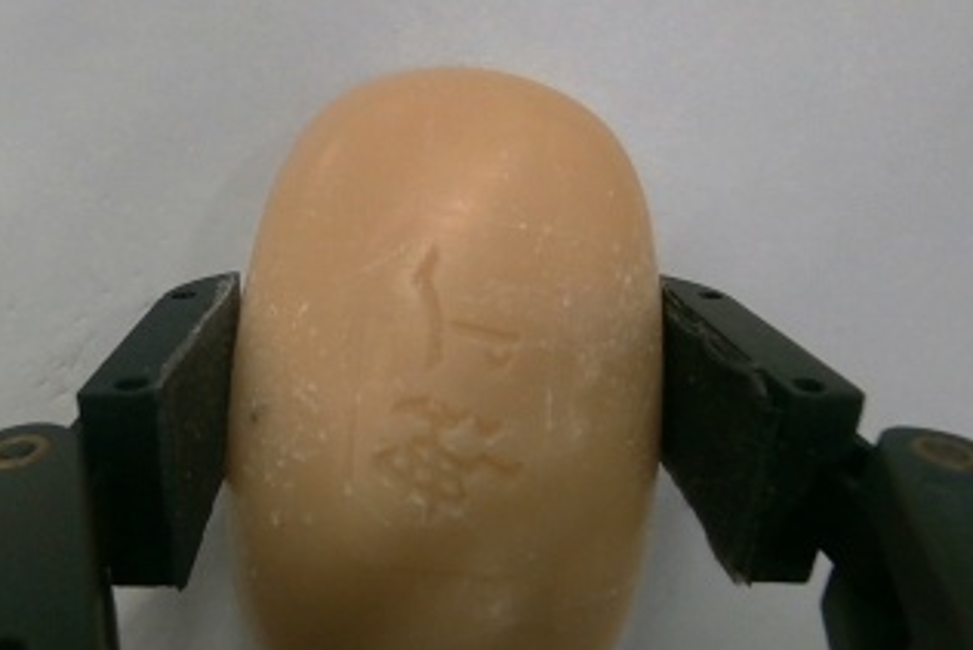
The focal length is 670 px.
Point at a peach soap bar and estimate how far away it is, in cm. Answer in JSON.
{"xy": [444, 408], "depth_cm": 7.4}
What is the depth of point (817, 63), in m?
0.118
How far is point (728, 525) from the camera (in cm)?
7.8
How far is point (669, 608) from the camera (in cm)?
10.6
